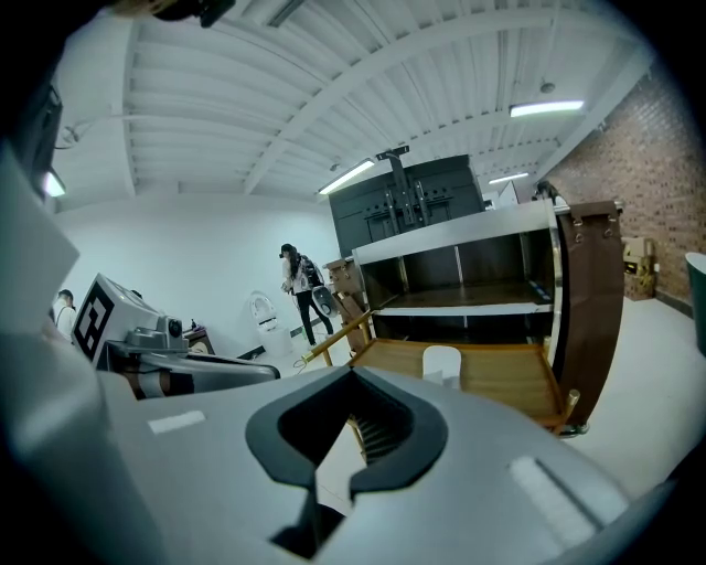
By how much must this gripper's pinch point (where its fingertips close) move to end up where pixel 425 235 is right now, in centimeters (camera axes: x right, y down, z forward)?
(25.0, -21.4, 42.8)

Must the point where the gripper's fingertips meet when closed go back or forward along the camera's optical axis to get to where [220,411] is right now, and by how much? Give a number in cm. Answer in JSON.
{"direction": "back", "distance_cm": 6.6}

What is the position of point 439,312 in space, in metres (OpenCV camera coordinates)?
(0.338, 0.120, 0.612)

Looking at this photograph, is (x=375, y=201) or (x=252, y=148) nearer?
(x=375, y=201)

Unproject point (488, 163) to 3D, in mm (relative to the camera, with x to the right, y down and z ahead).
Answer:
(3649, -3239, 3228)

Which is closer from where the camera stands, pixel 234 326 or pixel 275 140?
pixel 275 140

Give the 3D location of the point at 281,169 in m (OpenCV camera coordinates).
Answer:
(-1.216, -1.907, 2.363)

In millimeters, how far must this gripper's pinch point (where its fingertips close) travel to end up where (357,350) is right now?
975

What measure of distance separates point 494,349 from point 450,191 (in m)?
1.036

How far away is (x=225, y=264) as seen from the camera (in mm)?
2137

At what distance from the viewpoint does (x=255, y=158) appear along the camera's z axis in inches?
74.60

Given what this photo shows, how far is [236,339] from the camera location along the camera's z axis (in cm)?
209.0

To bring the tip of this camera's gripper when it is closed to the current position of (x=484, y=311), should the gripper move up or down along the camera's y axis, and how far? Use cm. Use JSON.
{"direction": "down", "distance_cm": 5.1}

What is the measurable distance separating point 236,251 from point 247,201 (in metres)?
0.960

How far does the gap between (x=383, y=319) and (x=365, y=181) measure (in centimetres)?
109.4

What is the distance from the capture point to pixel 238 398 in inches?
2.05

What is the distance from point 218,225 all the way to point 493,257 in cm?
324.5

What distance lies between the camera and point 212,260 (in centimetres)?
199.6

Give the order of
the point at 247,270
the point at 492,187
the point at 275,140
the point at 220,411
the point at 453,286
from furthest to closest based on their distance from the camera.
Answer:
the point at 492,187, the point at 247,270, the point at 275,140, the point at 453,286, the point at 220,411

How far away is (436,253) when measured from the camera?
36.87 inches

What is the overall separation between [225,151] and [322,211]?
98.10 inches

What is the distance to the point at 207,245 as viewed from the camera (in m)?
1.962

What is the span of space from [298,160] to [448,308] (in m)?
2.985

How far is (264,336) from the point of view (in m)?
2.114

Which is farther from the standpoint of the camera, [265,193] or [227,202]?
[265,193]

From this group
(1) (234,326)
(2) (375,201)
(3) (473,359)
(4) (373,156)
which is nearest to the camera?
(3) (473,359)

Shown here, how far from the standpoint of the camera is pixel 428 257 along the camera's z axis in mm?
975
